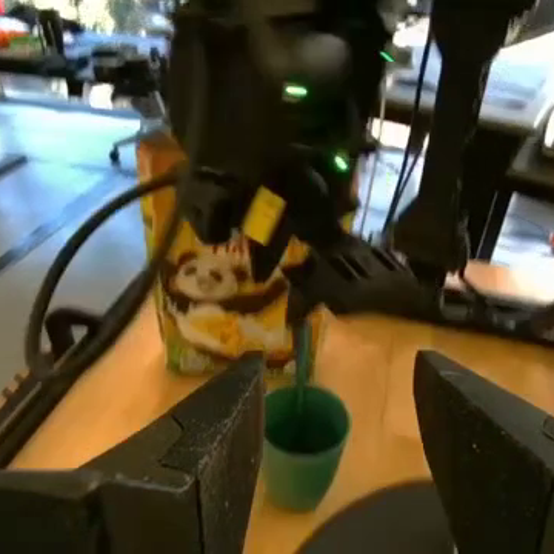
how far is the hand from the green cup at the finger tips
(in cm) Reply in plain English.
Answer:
Right now, the green cup is 35.9cm from the gripper tips.
